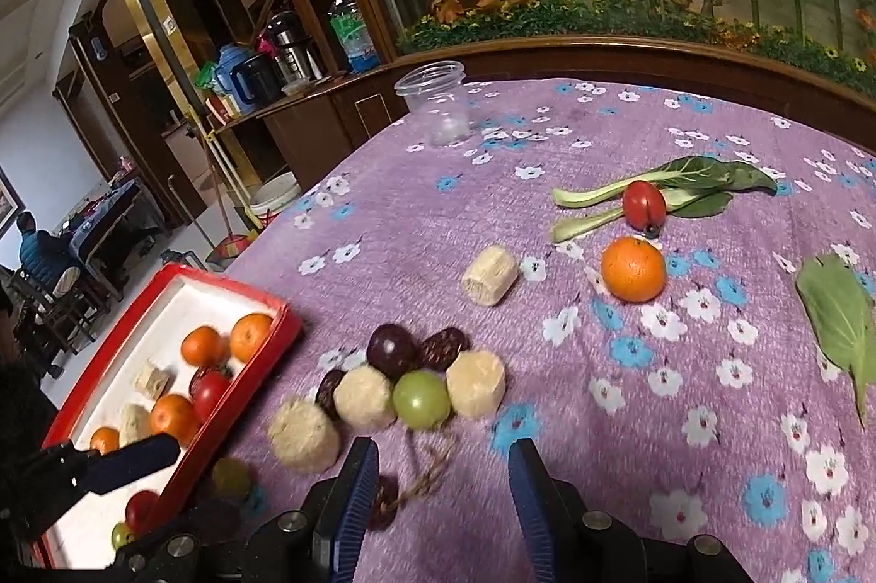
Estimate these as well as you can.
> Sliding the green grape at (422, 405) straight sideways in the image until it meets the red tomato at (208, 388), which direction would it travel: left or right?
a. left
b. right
a
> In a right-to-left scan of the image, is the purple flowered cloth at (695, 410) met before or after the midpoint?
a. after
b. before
b
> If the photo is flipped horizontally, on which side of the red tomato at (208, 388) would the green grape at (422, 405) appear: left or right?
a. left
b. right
a
